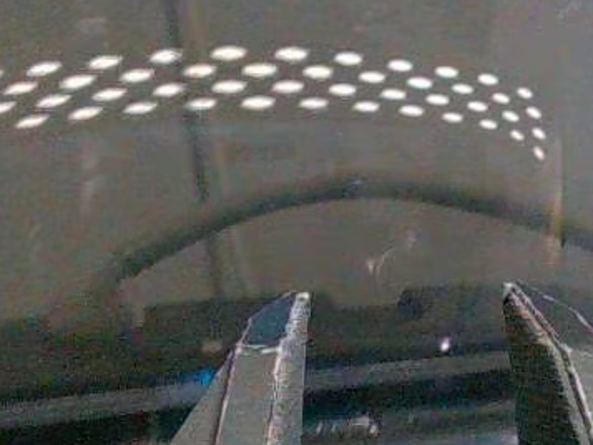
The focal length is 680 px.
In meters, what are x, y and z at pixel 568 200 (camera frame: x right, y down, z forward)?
(0.132, -0.011, 0.322)

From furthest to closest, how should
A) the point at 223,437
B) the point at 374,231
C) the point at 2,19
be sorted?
the point at 374,231, the point at 2,19, the point at 223,437

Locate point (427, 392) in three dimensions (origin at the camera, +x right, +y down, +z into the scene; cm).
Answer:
(6.5, 8.4, 33.3)

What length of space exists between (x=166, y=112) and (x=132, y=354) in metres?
0.105

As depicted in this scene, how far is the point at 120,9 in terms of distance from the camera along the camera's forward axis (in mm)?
246

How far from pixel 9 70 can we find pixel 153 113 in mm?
52

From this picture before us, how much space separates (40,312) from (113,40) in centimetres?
11.3

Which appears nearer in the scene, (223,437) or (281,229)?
(223,437)

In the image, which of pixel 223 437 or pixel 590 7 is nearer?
pixel 223 437

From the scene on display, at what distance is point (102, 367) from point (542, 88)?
0.228m

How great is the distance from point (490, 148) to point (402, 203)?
4.7 cm

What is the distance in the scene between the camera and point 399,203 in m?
0.300

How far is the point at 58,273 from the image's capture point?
0.896 ft

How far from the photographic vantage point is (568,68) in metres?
0.301

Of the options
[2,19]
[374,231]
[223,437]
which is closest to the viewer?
[223,437]

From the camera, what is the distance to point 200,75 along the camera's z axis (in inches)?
10.30

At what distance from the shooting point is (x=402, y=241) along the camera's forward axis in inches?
12.06

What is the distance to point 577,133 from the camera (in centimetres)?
31.2

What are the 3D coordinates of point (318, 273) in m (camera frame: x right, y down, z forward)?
(0.010, 0.023, 0.302)

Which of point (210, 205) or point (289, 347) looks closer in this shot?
point (289, 347)

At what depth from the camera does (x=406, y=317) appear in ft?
1.047

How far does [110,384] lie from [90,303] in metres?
0.039

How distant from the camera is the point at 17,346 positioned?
27.9 cm
